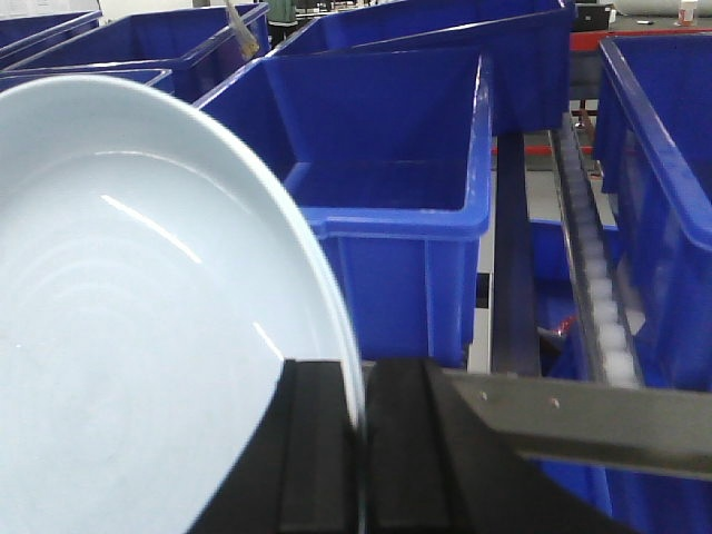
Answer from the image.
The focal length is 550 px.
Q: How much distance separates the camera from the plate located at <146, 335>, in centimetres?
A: Around 16.0 cm.
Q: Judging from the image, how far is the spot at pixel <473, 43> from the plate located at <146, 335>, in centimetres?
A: Around 72.4 cm.
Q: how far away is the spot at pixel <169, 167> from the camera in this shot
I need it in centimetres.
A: Around 16.1 cm.
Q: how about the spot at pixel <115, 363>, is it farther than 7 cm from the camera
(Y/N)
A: Y.
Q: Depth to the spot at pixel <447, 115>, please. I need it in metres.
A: Around 0.826 m.
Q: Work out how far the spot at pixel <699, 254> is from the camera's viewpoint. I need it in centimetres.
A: Around 38.4 cm.
